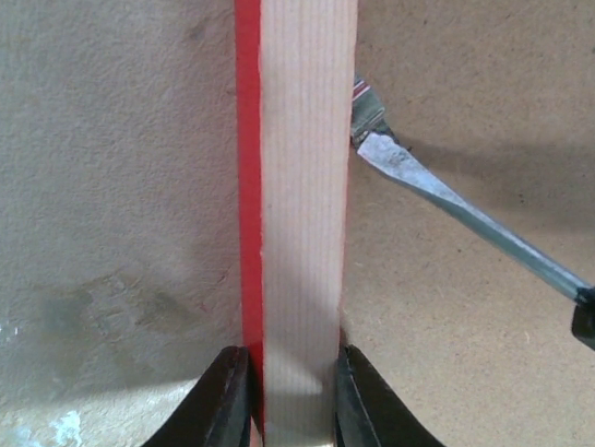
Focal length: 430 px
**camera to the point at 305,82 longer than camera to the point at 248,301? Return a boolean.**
False

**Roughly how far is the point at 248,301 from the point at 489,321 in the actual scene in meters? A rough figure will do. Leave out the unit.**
0.07

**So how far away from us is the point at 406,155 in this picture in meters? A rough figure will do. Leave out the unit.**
0.09

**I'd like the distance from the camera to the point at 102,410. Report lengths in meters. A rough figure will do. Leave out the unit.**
0.09

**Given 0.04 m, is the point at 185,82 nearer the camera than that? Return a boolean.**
False

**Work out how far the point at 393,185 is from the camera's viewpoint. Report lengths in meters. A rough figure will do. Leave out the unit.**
0.09

